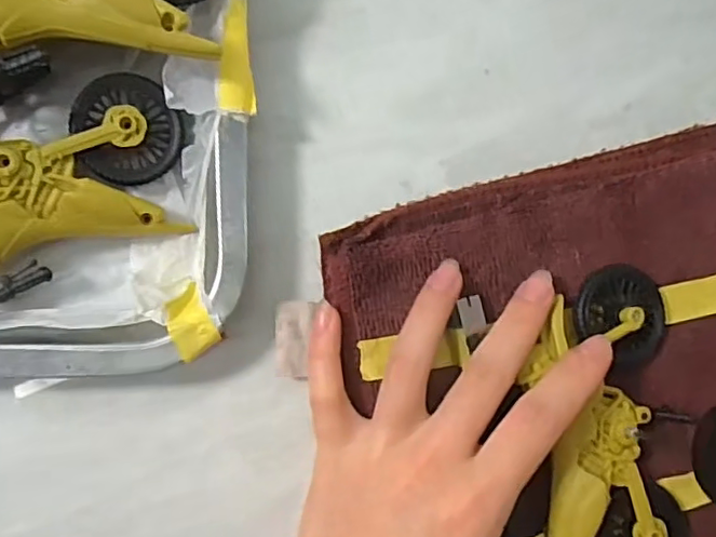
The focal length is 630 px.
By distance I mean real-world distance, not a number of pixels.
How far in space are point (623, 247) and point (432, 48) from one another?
11.3 centimetres

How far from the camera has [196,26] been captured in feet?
0.755

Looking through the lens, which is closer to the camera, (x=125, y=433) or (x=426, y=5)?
(x=125, y=433)

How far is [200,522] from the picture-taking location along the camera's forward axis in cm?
24.3

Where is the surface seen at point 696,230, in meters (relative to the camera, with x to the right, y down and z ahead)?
(0.138, -0.015, 0.264)

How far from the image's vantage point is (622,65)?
0.276 metres

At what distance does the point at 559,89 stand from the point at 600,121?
0.072 feet

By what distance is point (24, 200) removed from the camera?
21.4 cm

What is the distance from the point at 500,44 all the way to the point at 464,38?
15 millimetres

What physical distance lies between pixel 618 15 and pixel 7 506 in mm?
317

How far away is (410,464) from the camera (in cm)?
22.0

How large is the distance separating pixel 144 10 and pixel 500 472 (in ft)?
0.619

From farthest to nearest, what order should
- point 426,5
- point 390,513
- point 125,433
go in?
point 426,5 → point 125,433 → point 390,513

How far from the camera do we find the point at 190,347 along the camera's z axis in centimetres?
22.1

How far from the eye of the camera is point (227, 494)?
0.244m

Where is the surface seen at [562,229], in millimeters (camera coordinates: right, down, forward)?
(81, -15, 256)

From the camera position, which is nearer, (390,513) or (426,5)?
(390,513)

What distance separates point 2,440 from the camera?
0.232m

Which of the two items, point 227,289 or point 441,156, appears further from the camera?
point 441,156

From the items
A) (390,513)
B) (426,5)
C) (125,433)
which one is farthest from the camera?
(426,5)

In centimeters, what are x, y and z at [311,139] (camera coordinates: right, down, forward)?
(-1.9, -5.1, 25.6)

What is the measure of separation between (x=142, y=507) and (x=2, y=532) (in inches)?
2.01

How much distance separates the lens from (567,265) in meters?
0.257
